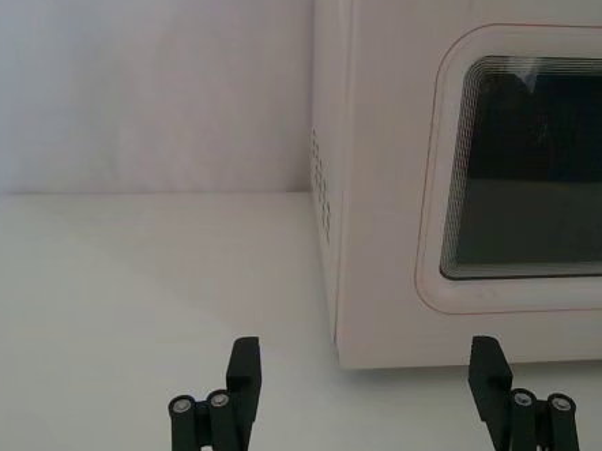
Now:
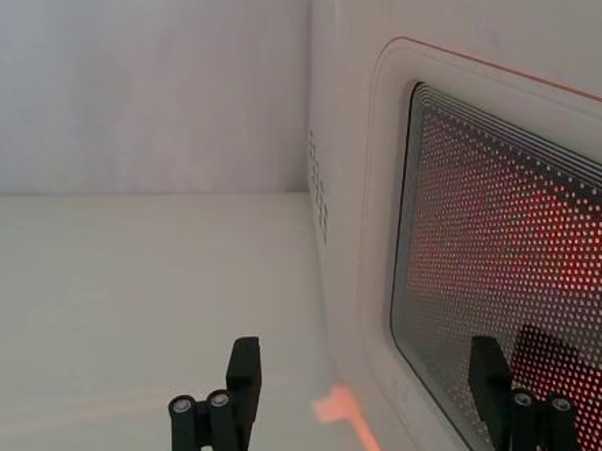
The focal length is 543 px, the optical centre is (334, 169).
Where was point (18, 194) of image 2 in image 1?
[20, 193]
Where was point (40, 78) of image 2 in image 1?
[42, 77]
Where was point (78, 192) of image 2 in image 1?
[80, 191]
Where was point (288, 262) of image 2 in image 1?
[290, 261]
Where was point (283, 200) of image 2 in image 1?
[286, 200]
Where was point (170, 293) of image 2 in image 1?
[173, 292]
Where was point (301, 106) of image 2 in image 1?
[303, 106]
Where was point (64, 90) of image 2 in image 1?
[66, 89]
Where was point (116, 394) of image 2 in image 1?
[118, 393]
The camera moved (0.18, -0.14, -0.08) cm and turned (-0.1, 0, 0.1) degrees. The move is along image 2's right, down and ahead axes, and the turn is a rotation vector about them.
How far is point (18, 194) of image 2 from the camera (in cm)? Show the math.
In image 1: (20, 193)
Lens distortion: small
Corrected for the turn = (20, 193) rotated by (0.1, 0, -0.1) degrees = (20, 193)
Disparity in x = 20 - 18 = 2 px, too small to triangulate
Depth: about 54.9 cm
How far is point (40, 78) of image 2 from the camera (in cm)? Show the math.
In image 1: (42, 77)
Lens distortion: small
Corrected for the turn = (42, 77) rotated by (0.1, 0, -0.1) degrees = (42, 77)
Disparity in x = 42 - 40 = 2 px, too small to triangulate
Depth: about 51.4 cm
